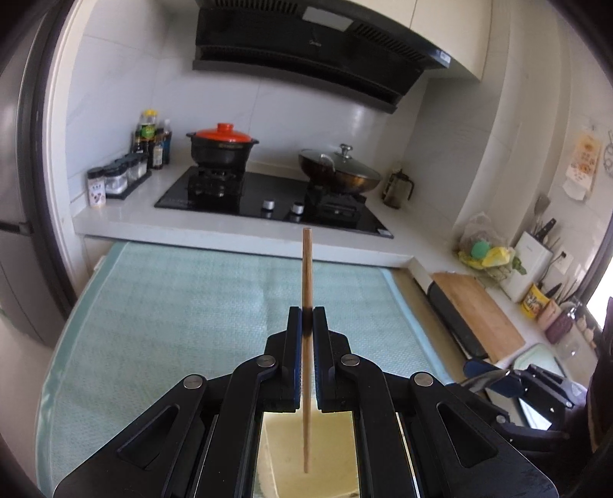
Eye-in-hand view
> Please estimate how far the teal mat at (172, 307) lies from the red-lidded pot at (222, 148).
around 48.6 cm
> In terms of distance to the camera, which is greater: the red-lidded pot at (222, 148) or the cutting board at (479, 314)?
the red-lidded pot
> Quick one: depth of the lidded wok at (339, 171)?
around 68.3 cm
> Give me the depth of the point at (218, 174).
around 69.8 cm
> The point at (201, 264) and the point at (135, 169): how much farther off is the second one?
around 10.4 cm
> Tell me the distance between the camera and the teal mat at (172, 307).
around 39.3 cm
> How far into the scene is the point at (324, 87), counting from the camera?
around 79.1 cm
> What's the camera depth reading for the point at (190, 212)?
around 57.7 cm
